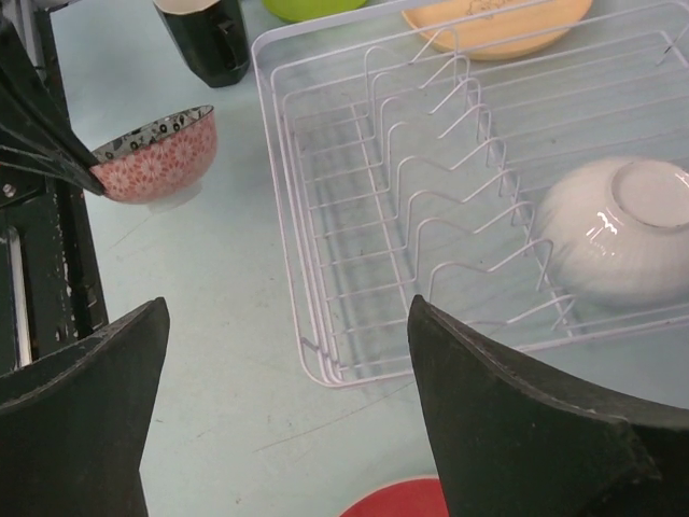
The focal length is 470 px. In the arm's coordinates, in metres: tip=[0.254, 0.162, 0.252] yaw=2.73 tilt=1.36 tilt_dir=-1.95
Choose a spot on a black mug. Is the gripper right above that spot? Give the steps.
Black mug: at (206, 27)
Spot straight below the gripper: (338, 418)
Offset right in the picture ≈ -0.103 m
Offset up in the picture ≈ 0.351 m
Picture right, in the arm's axes = (cos(yaw), sin(yaw)) = (cos(2.73), sin(2.73)) = (-0.916, 0.400)
Picture up, in the arm's axes = (-sin(yaw), cos(yaw)) = (-0.400, -0.916)
Move = offset right × picture right + offset up × picture up = -0.103 × (-0.916, 0.400) + 0.351 × (-0.400, -0.916) = (-0.046, -0.363) m
Target = tip + move = (0.254, 0.162) + (-0.046, -0.363) = (0.208, -0.201) m
Distance to move = √((-0.046)² + (-0.363)²) = 0.366 m
Lined up (within 0.02 m)? 0.366 ≥ 0.02, so no
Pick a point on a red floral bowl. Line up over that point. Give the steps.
Red floral bowl: at (155, 161)
Spot straight below the gripper: (338, 418)
Offset right in the picture ≈ -0.110 m
Offset up in the picture ≈ 0.155 m
Picture right, in the arm's axes = (cos(yaw), sin(yaw)) = (cos(2.73), sin(2.73)) = (-0.916, 0.400)
Picture up, in the arm's axes = (-sin(yaw), cos(yaw)) = (-0.400, -0.916)
Move = offset right × picture right + offset up × picture up = -0.110 × (-0.916, 0.400) + 0.155 × (-0.400, -0.916) = (0.039, -0.186) m
Target = tip + move = (0.254, 0.162) + (0.039, -0.186) = (0.293, -0.024) m
Distance to move = √(0.039² + (-0.186)²) = 0.190 m
Lined up already (within 0.02 m)? 0.190 ≥ 0.02, so no
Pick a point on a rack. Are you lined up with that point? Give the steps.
Rack: at (425, 139)
Spot straight below the gripper: (338, 418)
Offset right in the picture ≈ 0.101 m
Offset up in the picture ≈ 0.261 m
Picture right, in the arm's axes = (cos(yaw), sin(yaw)) = (cos(2.73), sin(2.73)) = (-0.916, 0.400)
Picture up, in the arm's axes = (-sin(yaw), cos(yaw)) = (-0.400, -0.916)
Move = offset right × picture right + offset up × picture up = 0.101 × (-0.916, 0.400) + 0.261 × (-0.400, -0.916) = (-0.197, -0.199) m
Target = tip + move = (0.254, 0.162) + (-0.197, -0.199) = (0.057, -0.037) m
Distance to move = √((-0.197)² + (-0.199)²) = 0.280 m
Lined up (within 0.02 m)? 0.280 ≥ 0.02, so no
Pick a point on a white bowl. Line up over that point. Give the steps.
White bowl: at (628, 218)
Spot straight below the gripper: (338, 418)
Offset right in the picture ≈ 0.201 m
Offset up in the picture ≈ 0.105 m
Picture right, in the arm's axes = (cos(yaw), sin(yaw)) = (cos(2.73), sin(2.73)) = (-0.916, 0.400)
Picture up, in the arm's axes = (-sin(yaw), cos(yaw)) = (-0.400, -0.916)
Move = offset right × picture right + offset up × picture up = 0.201 × (-0.916, 0.400) + 0.105 × (-0.400, -0.916) = (-0.226, -0.016) m
Target = tip + move = (0.254, 0.162) + (-0.226, -0.016) = (0.028, 0.146) m
Distance to move = √((-0.226)² + (-0.016)²) = 0.227 m
Lined up already (within 0.02 m)? 0.227 ≥ 0.02, so no
